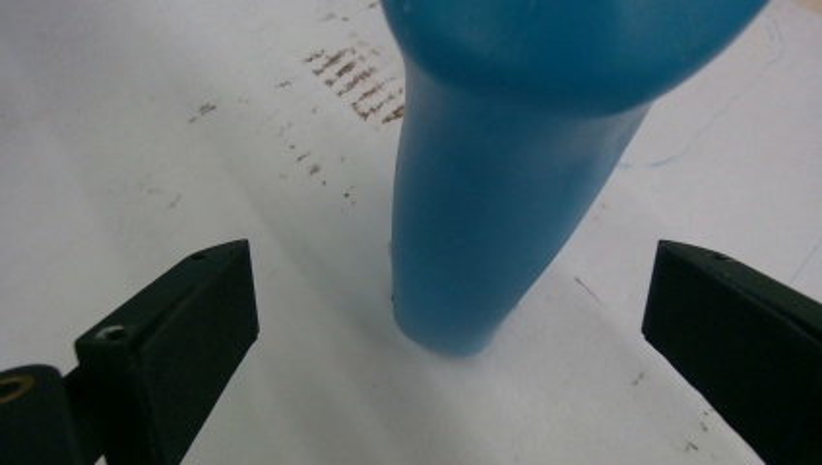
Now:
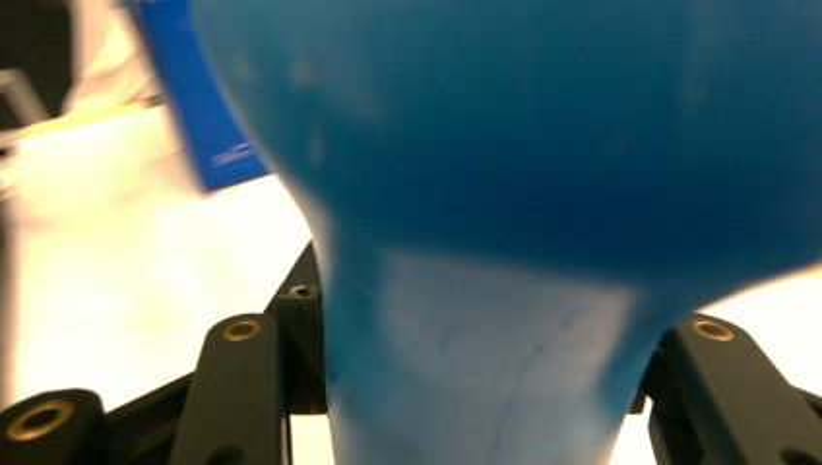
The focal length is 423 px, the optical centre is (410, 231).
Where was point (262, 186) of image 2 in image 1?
out of view
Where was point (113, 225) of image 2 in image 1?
out of view
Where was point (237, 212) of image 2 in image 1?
out of view
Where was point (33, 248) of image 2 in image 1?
out of view
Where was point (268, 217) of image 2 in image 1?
out of view
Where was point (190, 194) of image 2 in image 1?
out of view
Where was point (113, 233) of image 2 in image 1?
out of view
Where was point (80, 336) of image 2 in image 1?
out of view
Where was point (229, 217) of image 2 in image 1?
out of view
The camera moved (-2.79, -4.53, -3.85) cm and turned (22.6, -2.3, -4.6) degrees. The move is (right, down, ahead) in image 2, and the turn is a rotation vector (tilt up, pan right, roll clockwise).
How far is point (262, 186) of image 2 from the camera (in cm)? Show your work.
Same point in image 1: out of view, so can't triangulate
Estimated depth ≈ 40.4 cm
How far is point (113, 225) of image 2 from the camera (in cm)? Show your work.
Same point in image 1: out of view, so can't triangulate
Estimated depth ≈ 35.5 cm
